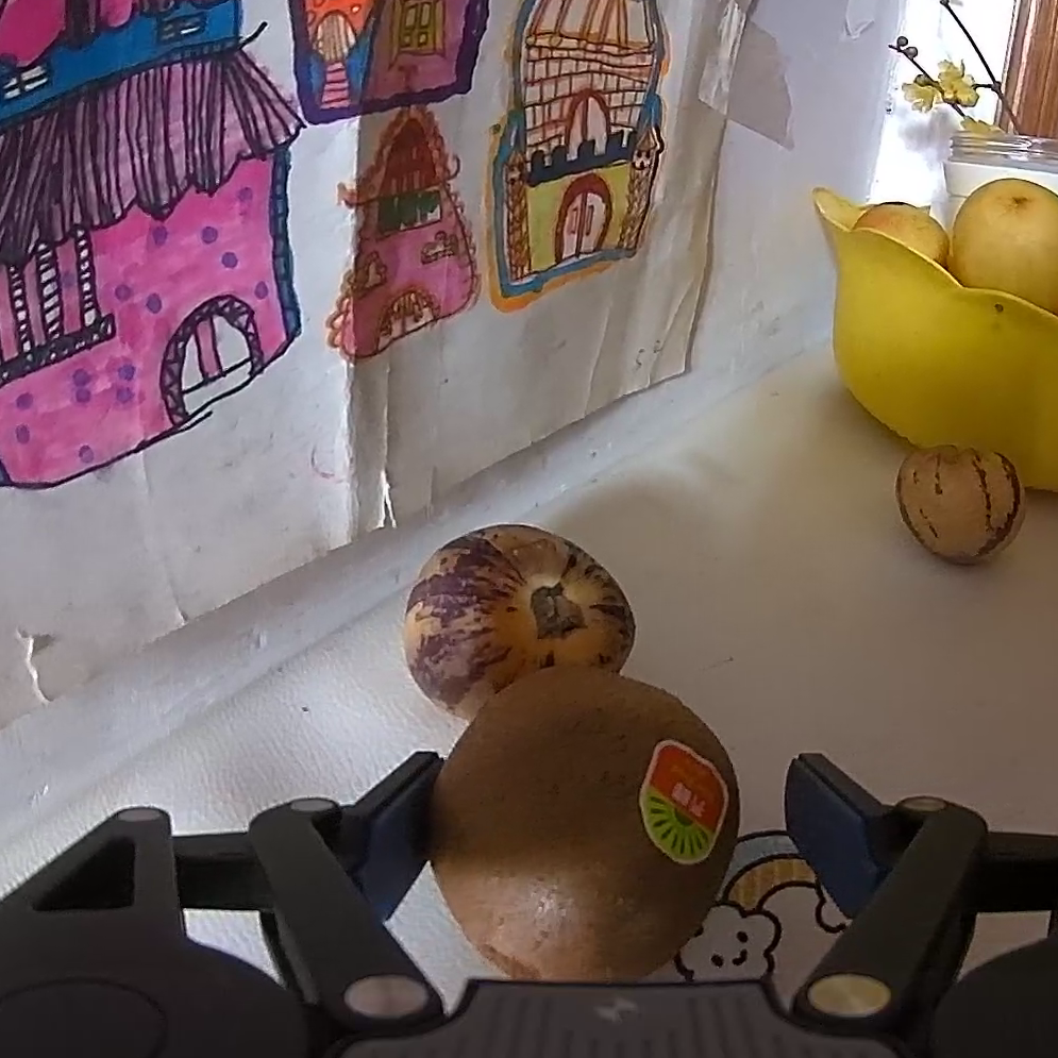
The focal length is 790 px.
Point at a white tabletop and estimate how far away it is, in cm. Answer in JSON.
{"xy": [824, 606], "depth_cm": 25.3}
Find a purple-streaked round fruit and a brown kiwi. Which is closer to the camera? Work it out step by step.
Purple-streaked round fruit: pixel (521, 617), depth ≈ 17.1 cm
Brown kiwi: pixel (585, 824), depth ≈ 12.2 cm
Comparison: 12.2 < 17.1
Answer: brown kiwi
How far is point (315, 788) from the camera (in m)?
0.168
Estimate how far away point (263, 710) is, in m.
0.181
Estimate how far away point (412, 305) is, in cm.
17.9
